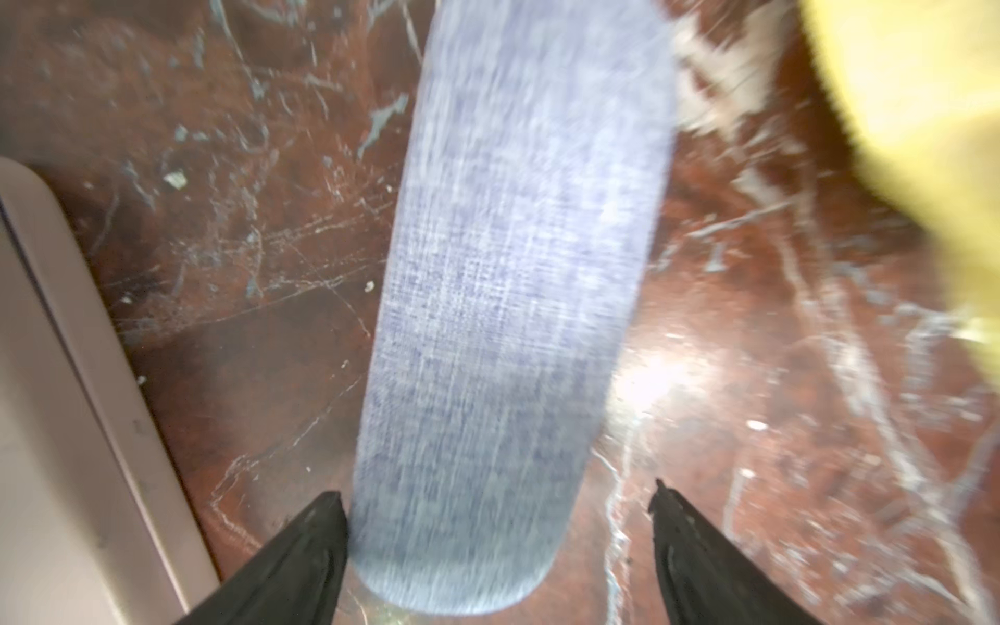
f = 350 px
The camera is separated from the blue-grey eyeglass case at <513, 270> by 8 centimeters.
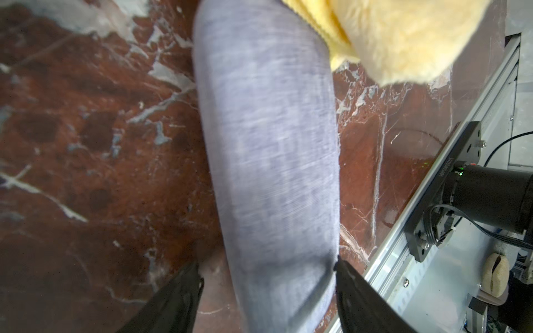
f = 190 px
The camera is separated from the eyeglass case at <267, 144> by 7 centimeters.
